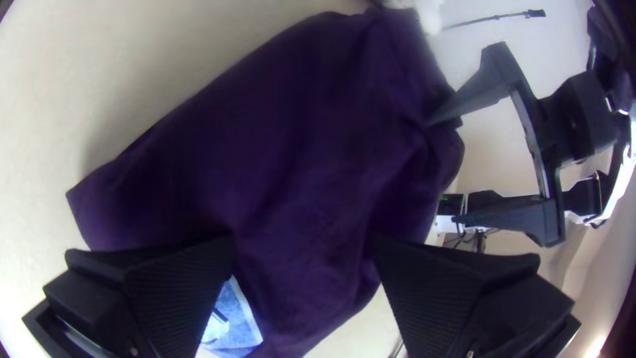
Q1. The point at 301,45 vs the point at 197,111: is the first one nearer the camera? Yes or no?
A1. no

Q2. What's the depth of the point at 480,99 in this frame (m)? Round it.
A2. 0.12m

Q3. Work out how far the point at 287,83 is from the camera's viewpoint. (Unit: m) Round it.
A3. 0.12m

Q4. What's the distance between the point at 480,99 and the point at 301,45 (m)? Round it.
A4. 0.13m

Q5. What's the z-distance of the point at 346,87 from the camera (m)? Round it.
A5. 0.14m

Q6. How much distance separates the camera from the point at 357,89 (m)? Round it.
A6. 0.14m

